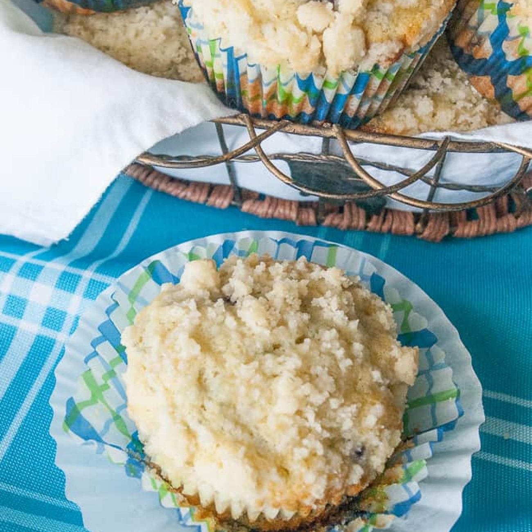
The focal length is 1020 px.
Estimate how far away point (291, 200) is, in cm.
35.1
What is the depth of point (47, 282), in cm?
33.5
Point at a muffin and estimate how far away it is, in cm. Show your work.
Position in the image: (438, 101)
Edges: (362, 127), (495, 102)
Size in pixels = √((495 − 362)² + (127 − 102)²) = 135 px
Real size ≈ 4.0 cm
Distance from the camera = focal length × real size ÷ size in pixels = 1020 × 4.0 ÷ 135 = 30.2 cm
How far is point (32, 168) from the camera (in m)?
0.311
